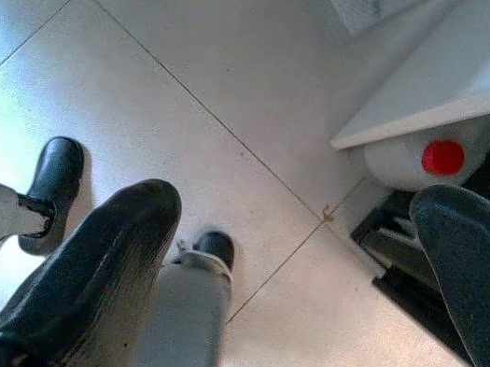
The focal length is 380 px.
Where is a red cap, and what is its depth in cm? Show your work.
Location: (443, 157)
Edge pixels: (442, 140), (442, 175)
Apparent size = 175 - 140 = 35 px
Physical size ≈ 3.9 cm
Depth = focal length * physical size / apparent size = 380 * 3.9 / 35 = 42.3 cm
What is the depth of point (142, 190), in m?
0.090
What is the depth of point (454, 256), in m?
0.084
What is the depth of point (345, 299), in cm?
66.1
